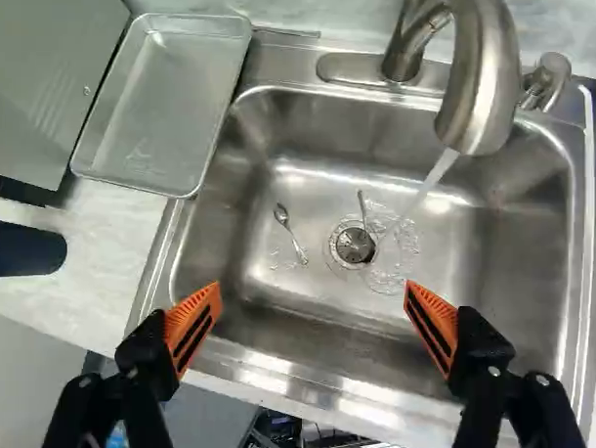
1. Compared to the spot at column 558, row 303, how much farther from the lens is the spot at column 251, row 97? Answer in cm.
Looks like 13.5 cm.
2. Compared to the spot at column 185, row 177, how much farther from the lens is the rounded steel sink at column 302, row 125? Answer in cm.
Looks like 9.4 cm.
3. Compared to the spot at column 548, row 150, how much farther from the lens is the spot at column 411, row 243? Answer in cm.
Looks like 18.7 cm.
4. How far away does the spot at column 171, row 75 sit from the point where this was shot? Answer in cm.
The spot at column 171, row 75 sits about 43.5 cm away.
